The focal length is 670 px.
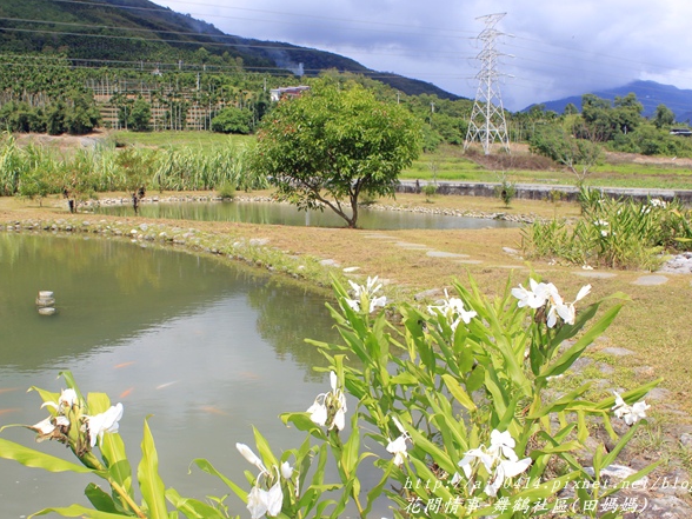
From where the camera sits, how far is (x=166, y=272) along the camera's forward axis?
8.66 m

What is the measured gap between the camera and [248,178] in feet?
72.0

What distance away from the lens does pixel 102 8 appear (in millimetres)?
67087

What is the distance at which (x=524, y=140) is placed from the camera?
143ft

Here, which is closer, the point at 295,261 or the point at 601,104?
the point at 295,261

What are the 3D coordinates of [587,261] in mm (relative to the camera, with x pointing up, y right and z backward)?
(-27, 2690, -7619)

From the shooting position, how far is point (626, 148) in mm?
37791

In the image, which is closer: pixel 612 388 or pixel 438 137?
pixel 612 388

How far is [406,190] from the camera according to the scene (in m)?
21.4

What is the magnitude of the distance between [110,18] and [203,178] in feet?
161

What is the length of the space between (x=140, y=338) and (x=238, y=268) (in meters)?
3.41

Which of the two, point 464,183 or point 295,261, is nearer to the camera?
point 295,261

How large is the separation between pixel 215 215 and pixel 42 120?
23473 millimetres

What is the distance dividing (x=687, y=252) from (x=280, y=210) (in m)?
11.2

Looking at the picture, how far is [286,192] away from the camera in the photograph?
12.5 m

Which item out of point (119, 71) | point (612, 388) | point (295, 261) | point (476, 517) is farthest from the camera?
point (119, 71)

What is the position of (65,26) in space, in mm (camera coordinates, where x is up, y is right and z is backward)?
(17546, -21140, -50381)

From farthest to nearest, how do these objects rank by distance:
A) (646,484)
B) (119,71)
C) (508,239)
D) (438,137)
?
(119,71)
(438,137)
(508,239)
(646,484)

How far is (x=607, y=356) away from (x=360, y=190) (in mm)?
8863

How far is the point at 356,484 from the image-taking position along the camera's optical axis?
5.72 ft

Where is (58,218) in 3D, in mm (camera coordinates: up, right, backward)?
(814, -5677, -13135)

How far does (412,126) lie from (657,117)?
38806mm

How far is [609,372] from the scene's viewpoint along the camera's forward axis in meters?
3.75
